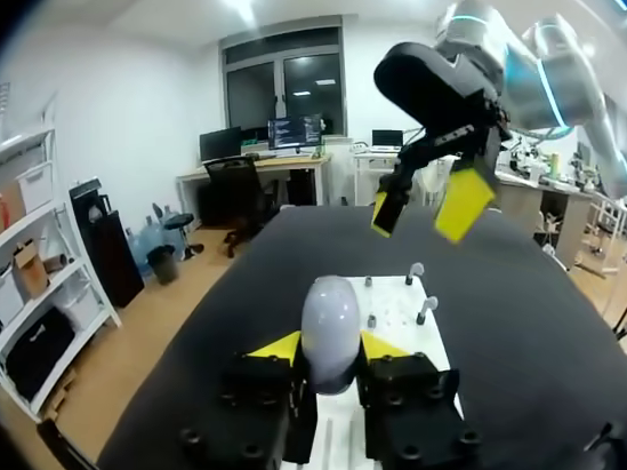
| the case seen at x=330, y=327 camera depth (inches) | 3.5 |
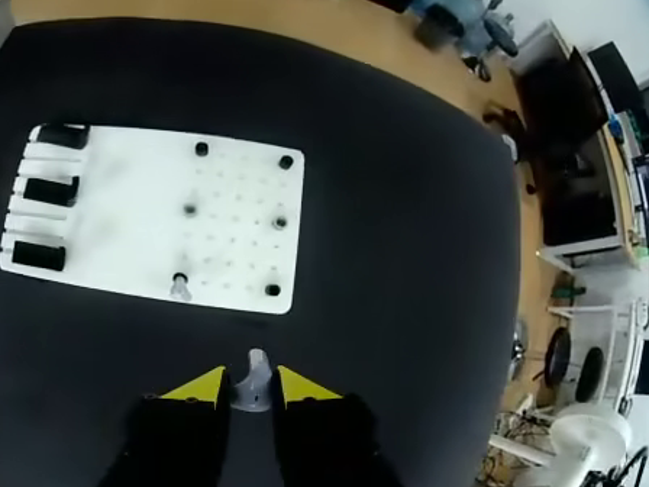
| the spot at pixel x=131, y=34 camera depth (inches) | 10.1 |
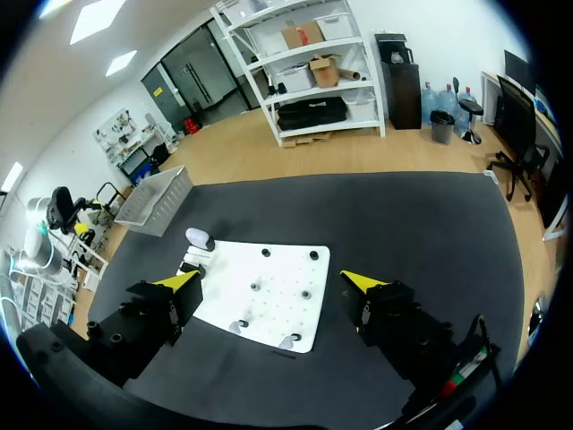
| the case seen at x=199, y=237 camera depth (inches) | 12.9 |
